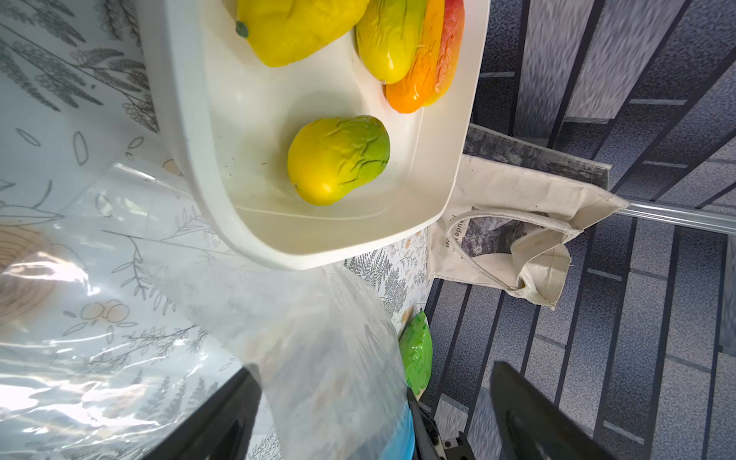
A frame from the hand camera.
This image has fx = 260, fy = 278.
Query: Is the distance from the camera to the spot at pixel (100,178) smaller than the distance from the camera to the spot at pixel (448,349)?
Result: yes
Query: I'd like the distance from the camera to the spot at pixel (328,249).
Result: 6.0 inches
Query: please estimate depth for the spot at pixel (641,424)
Result: 22.5 inches
Query: Tell me how far it is between the spot at pixel (641,424) and the spot at pixel (100,178).
Result: 37.5 inches
Query: When you look at this photo, can you tell me which of the two, the spot at pixel (576,71) or the spot at pixel (559,378), is positioned farther away from the camera that took it?
Result: the spot at pixel (559,378)
